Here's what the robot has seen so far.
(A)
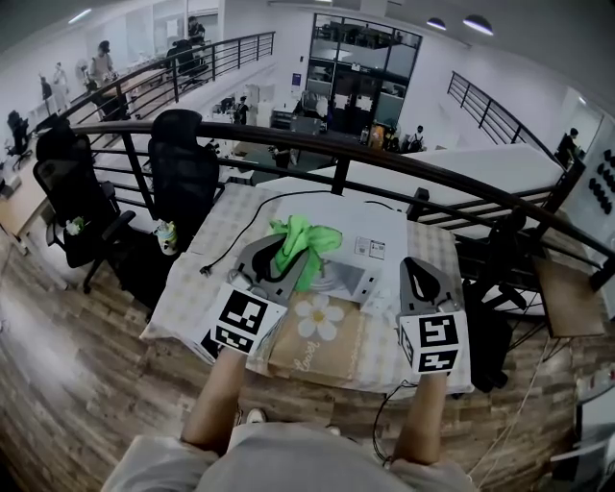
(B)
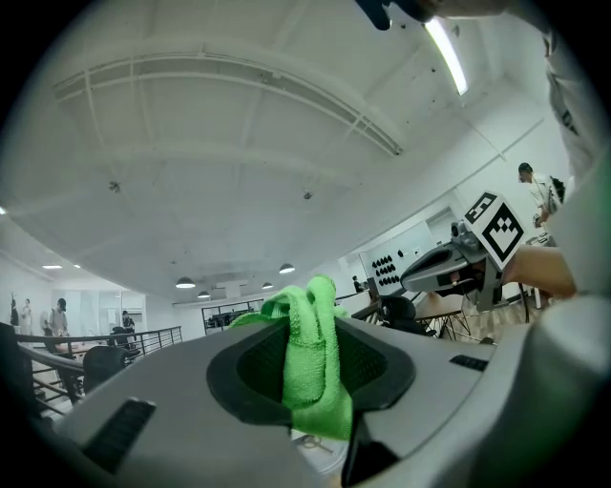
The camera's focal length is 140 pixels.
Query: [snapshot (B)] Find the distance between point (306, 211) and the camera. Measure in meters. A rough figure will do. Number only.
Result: 4.3
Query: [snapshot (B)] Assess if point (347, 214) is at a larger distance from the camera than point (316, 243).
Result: Nope.
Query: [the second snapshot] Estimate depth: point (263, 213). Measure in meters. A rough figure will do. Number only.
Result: 3.8
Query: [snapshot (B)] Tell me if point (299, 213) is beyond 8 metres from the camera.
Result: Nope.
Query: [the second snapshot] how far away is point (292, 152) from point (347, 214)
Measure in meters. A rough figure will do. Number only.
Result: 2.2
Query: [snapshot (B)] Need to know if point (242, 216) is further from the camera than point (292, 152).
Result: Yep.
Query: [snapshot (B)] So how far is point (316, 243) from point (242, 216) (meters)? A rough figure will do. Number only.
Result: 2.6
